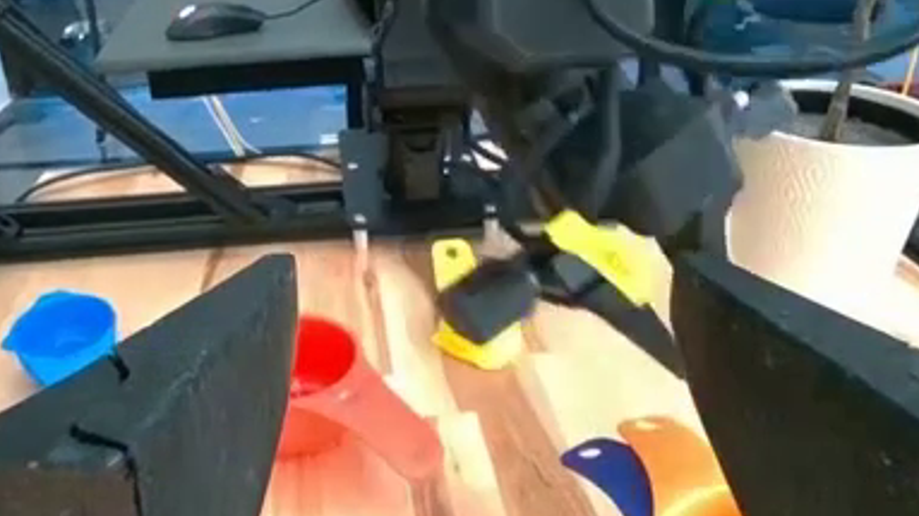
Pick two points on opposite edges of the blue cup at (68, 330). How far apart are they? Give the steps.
True size ≈ 6.3 cm
Opposite edges: (26, 368), (103, 300)
Size in pixels = √((103 - 26)² + (368 - 300)²) = 103 px
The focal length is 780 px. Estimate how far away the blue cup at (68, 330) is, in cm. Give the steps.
Distance from the camera = focal length · true size / size in pixels = 780 · 6.3 / 103 = 47.7 cm
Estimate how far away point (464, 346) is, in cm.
49.3
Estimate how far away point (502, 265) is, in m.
0.327
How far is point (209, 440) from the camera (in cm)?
7.2
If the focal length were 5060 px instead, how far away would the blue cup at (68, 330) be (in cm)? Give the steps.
Distance from the camera = focal length · true size / size in pixels = 5060 · 6.3 / 103 = 309.5 cm
